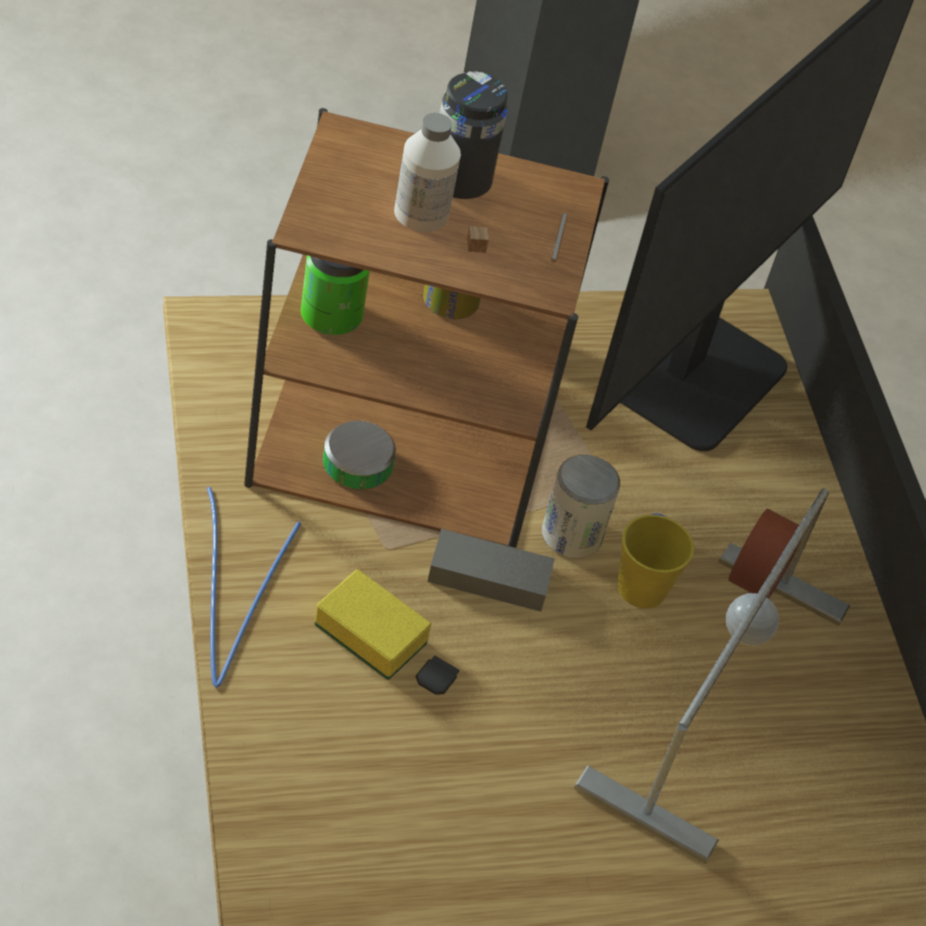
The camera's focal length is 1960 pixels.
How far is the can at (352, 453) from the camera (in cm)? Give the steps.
True size ≈ 8.2 cm
Endpoints: (325, 450), (393, 459)
Size in pixels = √((393 − 325)² + (459 − 450)²) = 69 px
Depth = focal length × true size ÷ size in pixels = 1960 × 8.2 ÷ 69 = 232.9 cm
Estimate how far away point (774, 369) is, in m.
2.549
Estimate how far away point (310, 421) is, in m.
2.378
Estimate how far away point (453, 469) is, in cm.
236.1
